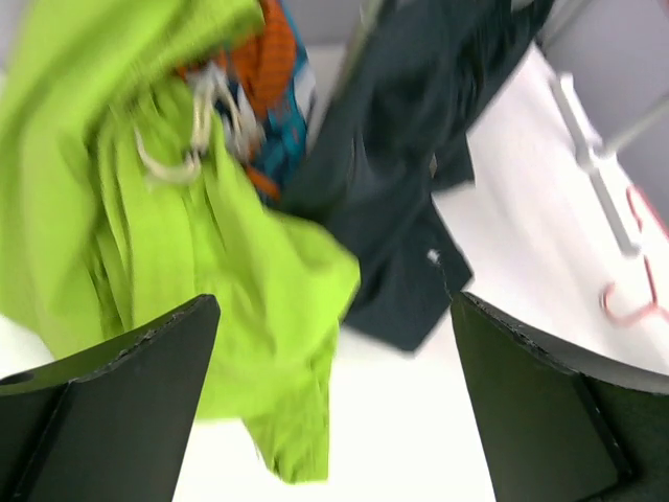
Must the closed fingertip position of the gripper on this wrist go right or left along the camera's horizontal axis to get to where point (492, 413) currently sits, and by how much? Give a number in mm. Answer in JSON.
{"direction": "right", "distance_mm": 45}

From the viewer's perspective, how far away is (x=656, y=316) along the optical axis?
0.608 meters

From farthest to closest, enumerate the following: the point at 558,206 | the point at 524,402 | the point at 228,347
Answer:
the point at 558,206 > the point at 228,347 > the point at 524,402

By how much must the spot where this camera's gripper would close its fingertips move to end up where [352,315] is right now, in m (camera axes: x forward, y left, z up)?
(0.314, -0.022, -0.055)

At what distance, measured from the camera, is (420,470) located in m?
0.435

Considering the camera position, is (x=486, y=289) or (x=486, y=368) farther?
(x=486, y=289)

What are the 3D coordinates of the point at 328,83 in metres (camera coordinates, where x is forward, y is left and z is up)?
(0.636, 0.009, 0.263)

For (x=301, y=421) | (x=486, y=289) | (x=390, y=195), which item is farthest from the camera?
(x=486, y=289)

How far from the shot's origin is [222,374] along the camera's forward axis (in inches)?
14.34

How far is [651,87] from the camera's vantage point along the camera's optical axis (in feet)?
2.400

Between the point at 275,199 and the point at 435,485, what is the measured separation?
0.346m

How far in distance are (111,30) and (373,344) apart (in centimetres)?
40.0

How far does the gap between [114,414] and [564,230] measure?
0.692 m

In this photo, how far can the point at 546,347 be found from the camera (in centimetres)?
9.1

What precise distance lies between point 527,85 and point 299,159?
594 mm

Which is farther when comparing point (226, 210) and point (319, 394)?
point (319, 394)

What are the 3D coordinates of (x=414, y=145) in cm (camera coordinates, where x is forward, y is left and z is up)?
(41.6, -8.1, 10.8)

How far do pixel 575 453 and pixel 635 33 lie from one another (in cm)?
94.0

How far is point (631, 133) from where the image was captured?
2.102 ft

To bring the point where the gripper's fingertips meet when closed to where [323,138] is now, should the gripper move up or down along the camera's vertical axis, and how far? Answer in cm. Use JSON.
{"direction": "up", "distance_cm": 10.5}

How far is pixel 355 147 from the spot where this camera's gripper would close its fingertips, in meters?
0.209

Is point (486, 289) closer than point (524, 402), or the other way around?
point (524, 402)

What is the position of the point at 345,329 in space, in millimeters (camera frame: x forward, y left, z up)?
(482, -13, -93)

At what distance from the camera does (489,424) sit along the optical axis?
0.113 metres

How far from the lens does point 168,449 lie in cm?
10.7

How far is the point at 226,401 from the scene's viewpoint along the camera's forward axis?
390 millimetres

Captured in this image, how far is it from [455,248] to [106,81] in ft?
1.438
